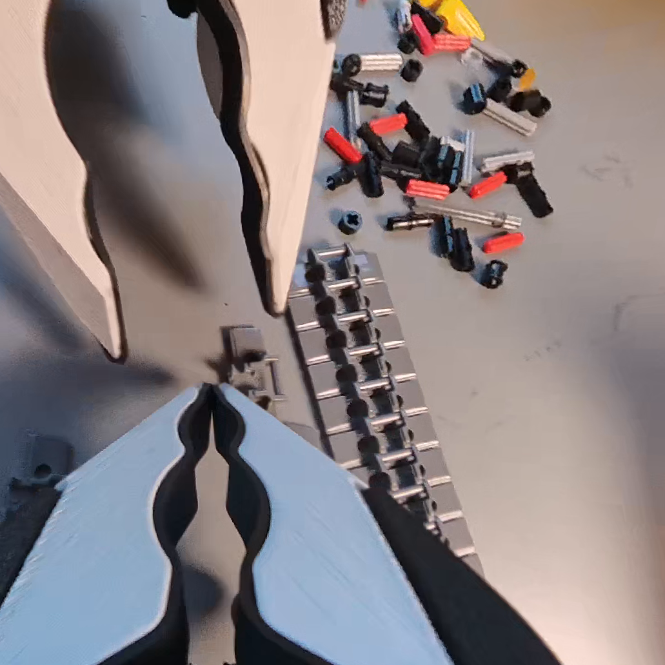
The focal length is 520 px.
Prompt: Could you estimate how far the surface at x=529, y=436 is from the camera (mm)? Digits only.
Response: 199

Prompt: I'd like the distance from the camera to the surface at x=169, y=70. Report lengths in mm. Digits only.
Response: 203

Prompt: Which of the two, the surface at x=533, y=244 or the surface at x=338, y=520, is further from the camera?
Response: surface at x=533, y=244

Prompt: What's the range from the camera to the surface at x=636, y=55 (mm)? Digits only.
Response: 299

